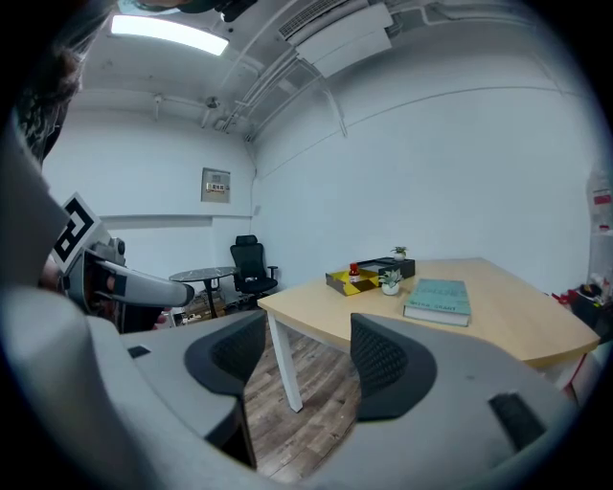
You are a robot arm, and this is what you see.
the point at (232,195) minus the point at (366,145) depth: 1.04 meters.
the point at (399,244) or the point at (205,208) in front: The point at (399,244).
estimated depth of the point at (265,360): 1.03 meters.
proximity winner the point at (250,162) vs the point at (215,176): The point at (215,176).
the point at (265,360)–the point at (215,176) distance: 2.59 meters.
